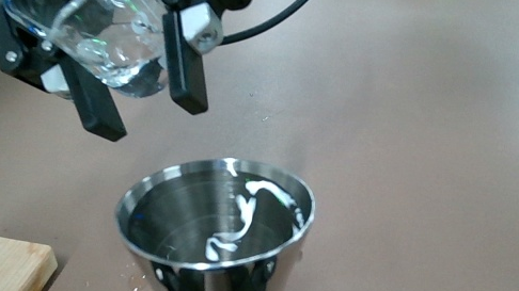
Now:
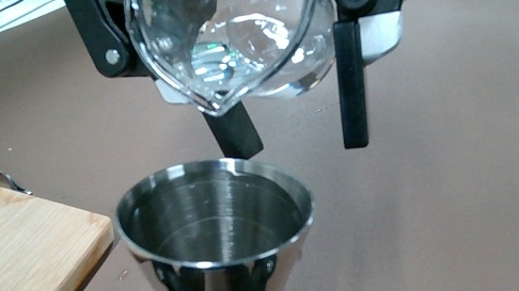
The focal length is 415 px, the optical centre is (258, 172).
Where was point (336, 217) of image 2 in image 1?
hidden
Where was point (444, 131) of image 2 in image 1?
[388, 129]
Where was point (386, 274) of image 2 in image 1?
[330, 274]
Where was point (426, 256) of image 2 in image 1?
[370, 252]
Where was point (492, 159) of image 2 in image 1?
[434, 152]
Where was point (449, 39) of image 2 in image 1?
[392, 39]
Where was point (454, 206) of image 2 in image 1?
[397, 201]
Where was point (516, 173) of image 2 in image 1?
[456, 163]
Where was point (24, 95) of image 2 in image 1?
out of view
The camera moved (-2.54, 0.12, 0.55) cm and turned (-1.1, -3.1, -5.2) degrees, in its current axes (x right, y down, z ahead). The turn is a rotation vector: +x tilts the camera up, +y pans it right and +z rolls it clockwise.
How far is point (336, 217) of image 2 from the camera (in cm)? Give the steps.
In image 1: hidden, so can't triangulate
Estimated depth ~ 30.2 cm
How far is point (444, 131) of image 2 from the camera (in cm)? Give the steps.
In image 1: (388, 129)
Lens distortion: small
Without the rotation = (388, 129) rotated by (1.1, 3.1, 5.2) degrees = (417, 133)
Shift in x = 417 - 444 = -27 px
Pixels from centre = 417 - 258 = 159 px
Depth = (focal length * move right - pixels from centre * move ahead) / shift = (415 * (-2.54) - 159 * 0.55) / (-27) = (-1054.1 - 87.45) / (-27) = -1141.55 / (-27) = 42.3 cm
